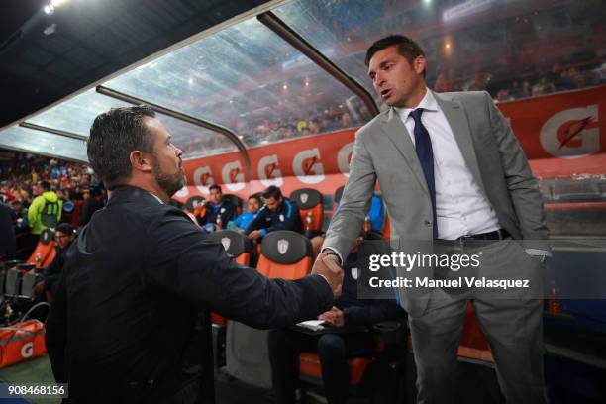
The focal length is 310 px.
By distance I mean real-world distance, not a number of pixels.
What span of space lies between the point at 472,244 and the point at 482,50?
2.96 meters

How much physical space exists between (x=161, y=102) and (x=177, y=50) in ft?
6.16

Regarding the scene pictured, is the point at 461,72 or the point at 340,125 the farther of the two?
the point at 340,125

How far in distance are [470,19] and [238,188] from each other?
557 cm

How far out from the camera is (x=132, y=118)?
1.13 metres

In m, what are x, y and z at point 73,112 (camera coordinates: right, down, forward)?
(-4.05, -1.58, 5.43)

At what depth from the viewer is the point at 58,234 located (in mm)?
4664

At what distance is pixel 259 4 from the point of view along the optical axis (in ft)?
8.84

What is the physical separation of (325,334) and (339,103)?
369 cm

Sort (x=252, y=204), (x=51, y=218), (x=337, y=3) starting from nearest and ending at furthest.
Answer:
1. (x=337, y=3)
2. (x=252, y=204)
3. (x=51, y=218)

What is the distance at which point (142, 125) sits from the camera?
3.72ft

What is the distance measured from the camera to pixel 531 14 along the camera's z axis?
2779mm

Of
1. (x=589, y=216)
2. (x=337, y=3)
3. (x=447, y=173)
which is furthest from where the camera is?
(x=589, y=216)

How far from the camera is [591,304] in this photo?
7.05 feet

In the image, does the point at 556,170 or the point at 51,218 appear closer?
the point at 556,170

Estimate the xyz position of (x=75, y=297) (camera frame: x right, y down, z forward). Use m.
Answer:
(-0.71, 0.30, 0.96)

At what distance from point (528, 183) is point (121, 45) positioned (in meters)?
5.13

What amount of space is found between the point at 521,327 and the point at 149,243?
1.38 meters

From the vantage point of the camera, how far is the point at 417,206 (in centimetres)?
133

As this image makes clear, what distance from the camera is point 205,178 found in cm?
785

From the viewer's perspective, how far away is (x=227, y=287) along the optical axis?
892 mm

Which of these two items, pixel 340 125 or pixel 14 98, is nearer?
pixel 340 125

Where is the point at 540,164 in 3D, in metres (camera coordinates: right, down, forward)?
(2.97, -0.47, 3.86)
